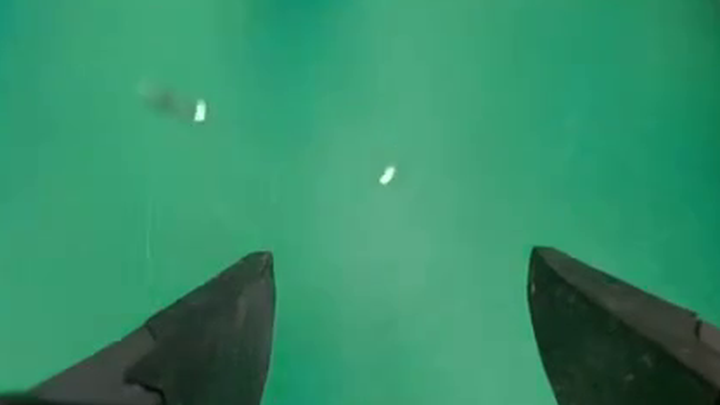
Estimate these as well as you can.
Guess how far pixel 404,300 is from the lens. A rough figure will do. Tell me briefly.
8 inches.
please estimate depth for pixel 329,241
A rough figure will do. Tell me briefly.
Around 9 inches.
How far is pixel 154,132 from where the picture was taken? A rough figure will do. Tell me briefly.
About 9 inches from the camera.
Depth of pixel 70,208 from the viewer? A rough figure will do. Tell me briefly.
Estimated at 8 inches.
